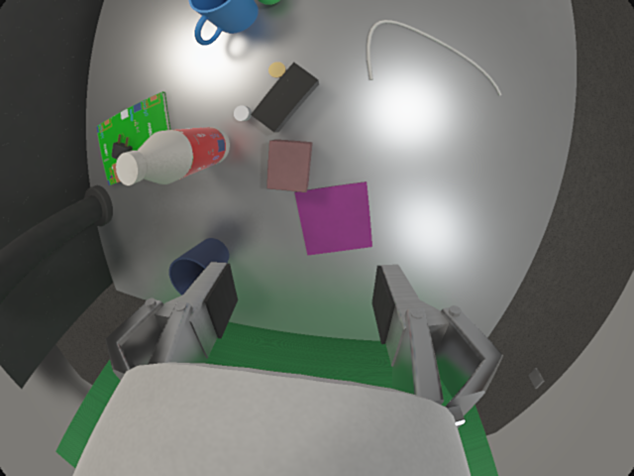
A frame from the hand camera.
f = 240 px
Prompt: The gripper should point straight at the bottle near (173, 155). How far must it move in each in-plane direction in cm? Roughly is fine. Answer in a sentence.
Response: Move the gripper 14 cm to the left and 6 cm up.

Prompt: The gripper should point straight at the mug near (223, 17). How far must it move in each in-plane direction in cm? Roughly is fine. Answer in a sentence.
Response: Move the gripper 12 cm to the left and 23 cm up.

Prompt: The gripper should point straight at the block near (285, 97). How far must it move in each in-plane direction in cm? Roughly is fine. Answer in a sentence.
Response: Move the gripper 4 cm to the left and 11 cm up.

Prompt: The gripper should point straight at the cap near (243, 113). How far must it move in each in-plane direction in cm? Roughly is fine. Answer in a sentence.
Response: Move the gripper 10 cm to the left and 10 cm up.

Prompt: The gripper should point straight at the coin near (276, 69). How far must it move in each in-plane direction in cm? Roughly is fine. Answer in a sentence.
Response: Move the gripper 6 cm to the left and 16 cm up.

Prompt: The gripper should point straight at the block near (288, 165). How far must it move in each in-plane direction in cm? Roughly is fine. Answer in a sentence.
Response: Move the gripper 4 cm to the left and 2 cm up.

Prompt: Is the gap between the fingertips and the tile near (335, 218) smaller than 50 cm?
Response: Yep

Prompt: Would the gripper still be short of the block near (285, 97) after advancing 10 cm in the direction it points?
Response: Yep

